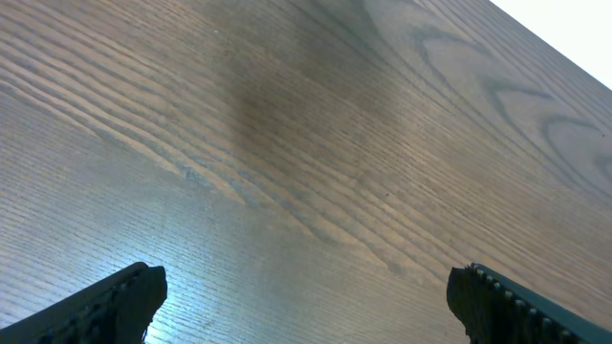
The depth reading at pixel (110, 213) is 26.0 centimetres.
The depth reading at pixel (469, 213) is 35.4 centimetres.
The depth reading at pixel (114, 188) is 26.2 centimetres.
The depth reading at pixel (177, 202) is 27.4 centimetres.
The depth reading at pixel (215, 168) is 28.5 centimetres.
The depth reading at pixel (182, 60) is 28.3 centimetres.
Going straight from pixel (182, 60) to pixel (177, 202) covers 12.9 centimetres.
